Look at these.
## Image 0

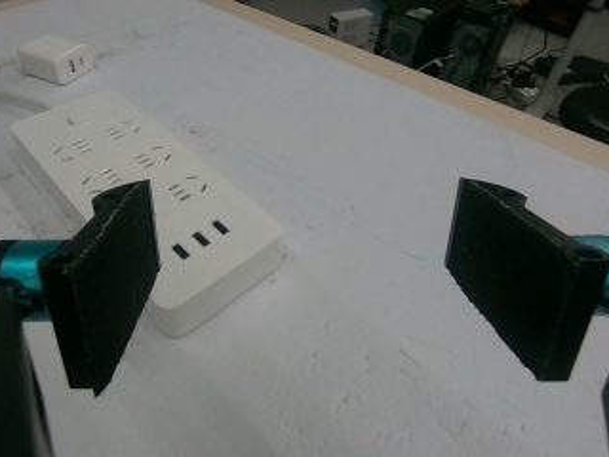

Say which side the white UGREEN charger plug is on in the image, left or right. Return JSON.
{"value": "left"}
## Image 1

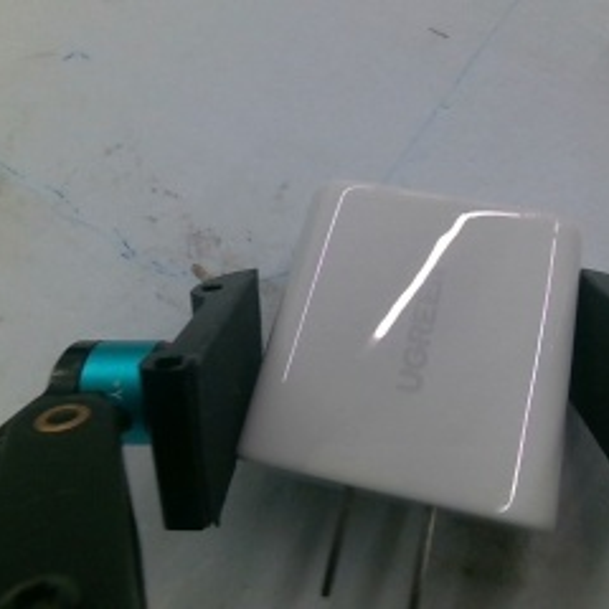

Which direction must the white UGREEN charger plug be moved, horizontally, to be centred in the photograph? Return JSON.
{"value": "left"}
